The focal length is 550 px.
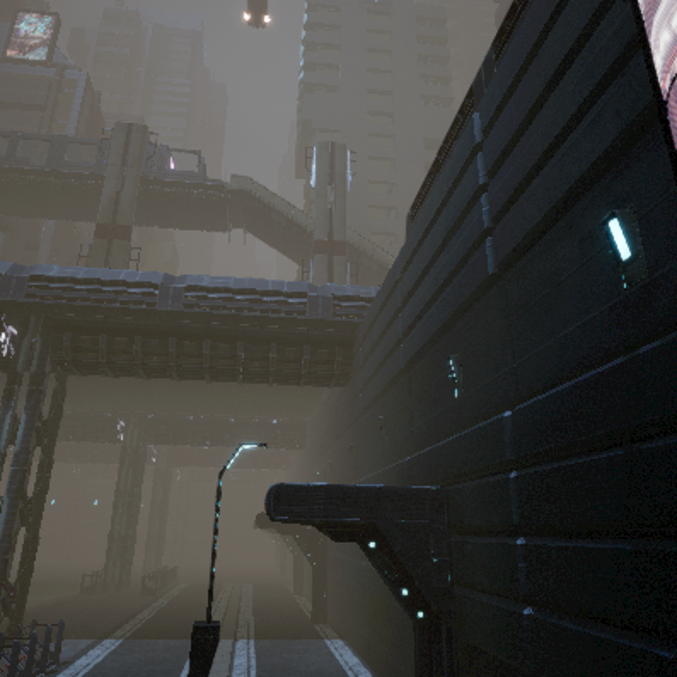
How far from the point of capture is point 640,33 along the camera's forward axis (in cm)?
534

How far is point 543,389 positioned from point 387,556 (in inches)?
187

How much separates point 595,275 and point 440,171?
7664mm

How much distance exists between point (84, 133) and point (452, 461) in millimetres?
58073

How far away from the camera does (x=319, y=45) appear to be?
61.6 meters

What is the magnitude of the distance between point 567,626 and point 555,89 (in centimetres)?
724

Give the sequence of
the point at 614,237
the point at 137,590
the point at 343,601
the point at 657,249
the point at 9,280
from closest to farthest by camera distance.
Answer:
1. the point at 657,249
2. the point at 614,237
3. the point at 9,280
4. the point at 343,601
5. the point at 137,590

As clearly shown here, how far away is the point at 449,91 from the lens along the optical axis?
6168 cm

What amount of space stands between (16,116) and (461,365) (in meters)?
56.5

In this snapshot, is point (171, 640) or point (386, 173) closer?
point (171, 640)

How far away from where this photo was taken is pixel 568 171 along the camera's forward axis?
7.30m

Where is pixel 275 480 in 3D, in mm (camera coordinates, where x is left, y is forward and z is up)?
(8633, 73758, -19032)

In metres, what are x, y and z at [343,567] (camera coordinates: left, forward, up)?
(-0.17, 22.51, -9.32)

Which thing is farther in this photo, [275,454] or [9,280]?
[275,454]

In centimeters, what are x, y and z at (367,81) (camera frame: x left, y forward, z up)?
(-314, 6038, 2871)

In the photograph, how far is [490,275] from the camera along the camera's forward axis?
9.68 meters

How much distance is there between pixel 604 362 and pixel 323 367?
16033mm

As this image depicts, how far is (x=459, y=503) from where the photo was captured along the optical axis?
34.4 ft

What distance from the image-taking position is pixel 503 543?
859cm

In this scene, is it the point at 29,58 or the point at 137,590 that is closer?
the point at 137,590

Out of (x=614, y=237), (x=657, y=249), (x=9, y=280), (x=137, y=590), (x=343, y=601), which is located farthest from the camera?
(x=137, y=590)

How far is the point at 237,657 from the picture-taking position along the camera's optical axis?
18843 mm

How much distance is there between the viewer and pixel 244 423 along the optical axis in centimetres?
4046
